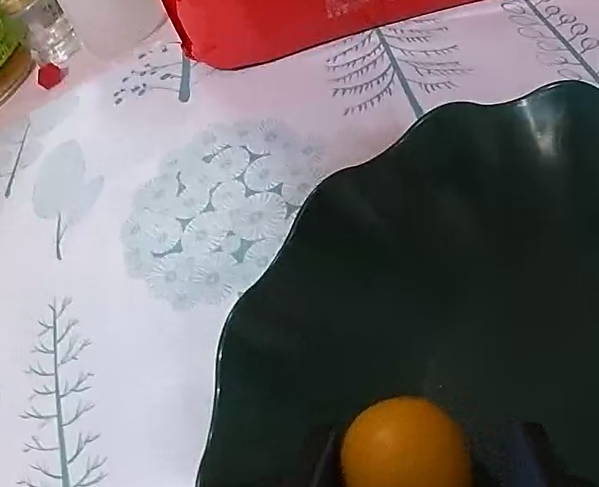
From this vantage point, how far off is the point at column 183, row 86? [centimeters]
about 24.0 cm
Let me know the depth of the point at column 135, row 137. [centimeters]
about 22.9 cm
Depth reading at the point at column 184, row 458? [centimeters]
about 14.1 cm
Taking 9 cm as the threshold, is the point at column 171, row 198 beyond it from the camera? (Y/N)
Y
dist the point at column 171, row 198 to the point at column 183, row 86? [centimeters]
about 7.5 cm
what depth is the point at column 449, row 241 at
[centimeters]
about 14.3 cm
